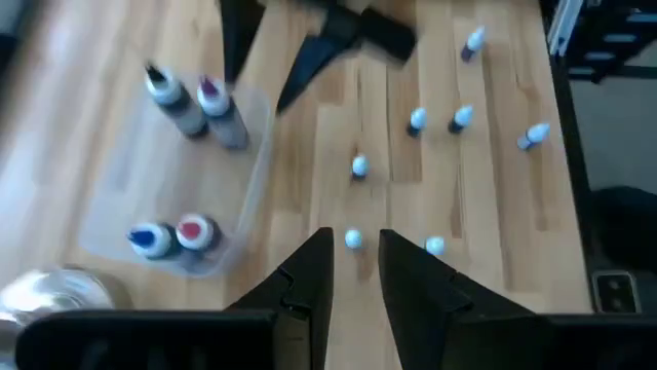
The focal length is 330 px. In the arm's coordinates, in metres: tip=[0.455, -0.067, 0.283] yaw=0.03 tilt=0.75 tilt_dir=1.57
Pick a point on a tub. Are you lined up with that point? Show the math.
Tub: pixel (124, 195)
Spot straight below the gripper: (335, 303)
Offset right in the image ≈ -0.250 m
Offset up in the image ≈ 0.120 m
Image right, in the arm's axes = (cos(yaw), sin(yaw)) = (cos(0.03), sin(0.03)) = (1.000, 0.030)
Image up, in the arm's axes = (-sin(yaw), cos(yaw)) = (-0.030, 1.000)
Move = offset right × image right + offset up × image up = -0.250 × (1.000, 0.030) + 0.120 × (-0.030, 1.000) = (-0.254, 0.112) m
Goal = tip + move = (0.455, -0.067) + (-0.254, 0.112) = (0.201, 0.045) m
Length of the move = √((-0.254)² + 0.112²) = 0.278 m
Lined up (within 0.02 m)? 0.278 ≥ 0.02, so no
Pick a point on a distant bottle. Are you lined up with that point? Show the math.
Distant bottle: pixel (352, 239)
Spot straight below the gripper: (335, 303)
Offset right in the image ≈ 0.018 m
Offset up in the image ≈ 0.066 m
Image right, in the arm's axes = (cos(yaw), sin(yaw)) = (cos(0.03), sin(0.03)) = (1.000, 0.030)
Image up, in the arm's axes = (-sin(yaw), cos(yaw)) = (-0.030, 1.000)
Move = offset right × image right + offset up × image up = 0.018 × (1.000, 0.030) + 0.066 × (-0.030, 1.000) = (0.016, 0.067) m
Goal = tip + move = (0.455, -0.067) + (0.016, 0.067) = (0.471, 0.000) m
Length of the move = √(0.016² + 0.067²) = 0.069 m
Lined up (within 0.02 m)? 0.069 ≥ 0.02, so no
